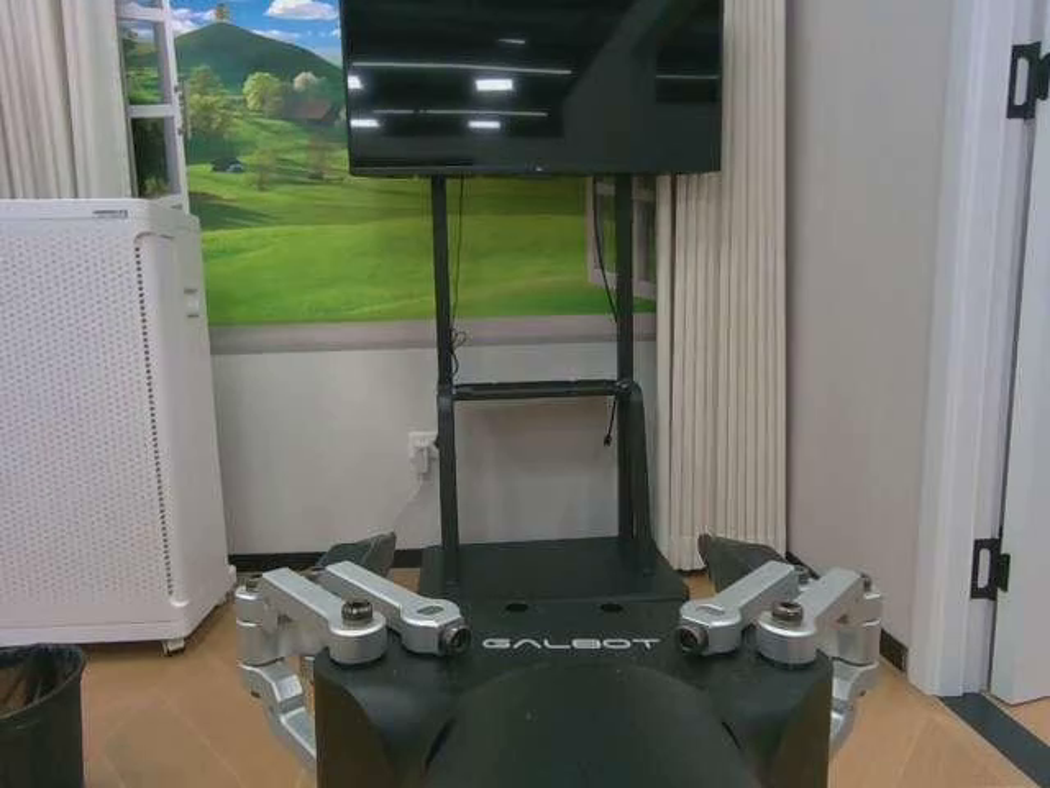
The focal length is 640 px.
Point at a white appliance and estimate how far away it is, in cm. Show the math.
Pixel: (99, 412)
Edges: (117, 199), (117, 641)
Span in the image = 641 − 199 = 442 px
Physical span ≈ 100.3 cm
Depth = focal length × physical span / span in the image = 640 × 100.3 / 442 = 145.2 cm
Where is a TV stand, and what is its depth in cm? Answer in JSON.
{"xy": [550, 570], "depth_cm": 177.3}
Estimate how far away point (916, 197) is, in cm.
132.7
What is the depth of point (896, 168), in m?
1.379
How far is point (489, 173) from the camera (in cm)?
163.5
